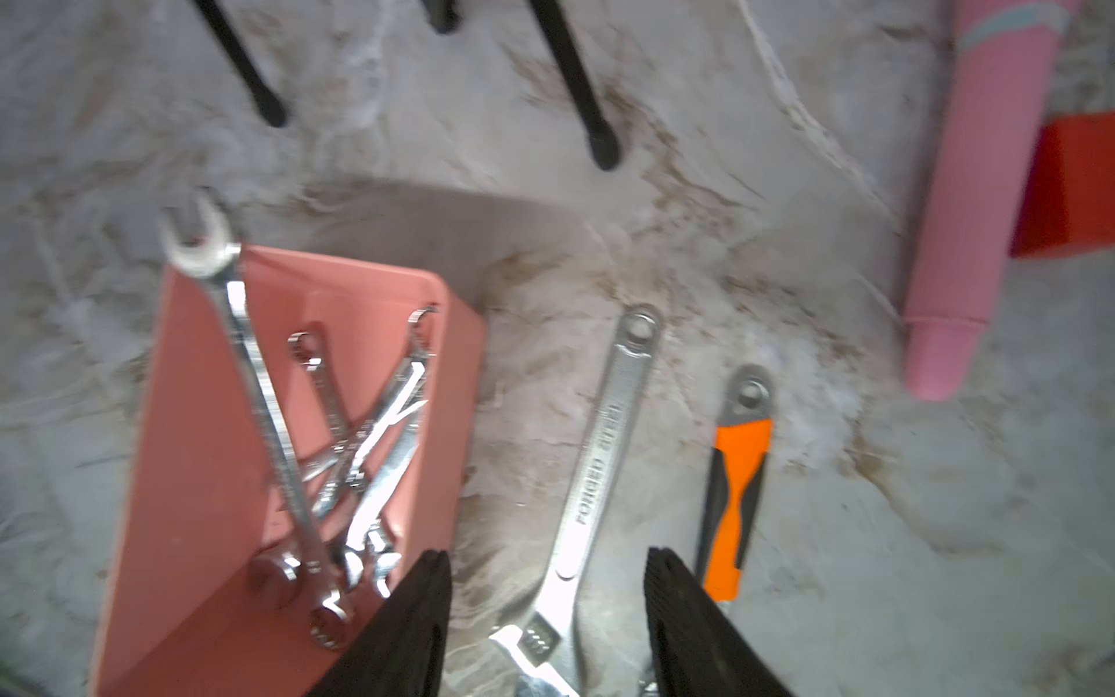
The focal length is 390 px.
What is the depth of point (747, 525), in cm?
21.4
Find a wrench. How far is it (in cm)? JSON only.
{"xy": [207, 262], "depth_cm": 19.1}
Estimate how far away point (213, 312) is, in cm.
22.6
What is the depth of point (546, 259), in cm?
25.4
